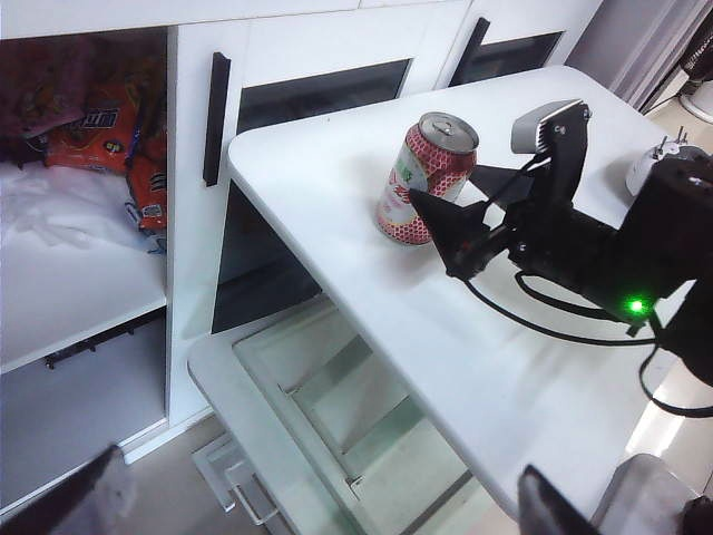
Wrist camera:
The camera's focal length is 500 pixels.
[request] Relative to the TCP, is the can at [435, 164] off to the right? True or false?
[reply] true
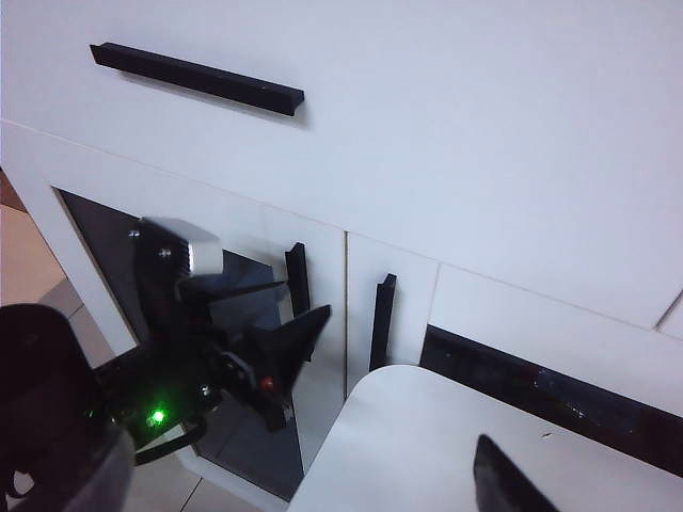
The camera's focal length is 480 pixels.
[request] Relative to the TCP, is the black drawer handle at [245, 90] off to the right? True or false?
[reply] false
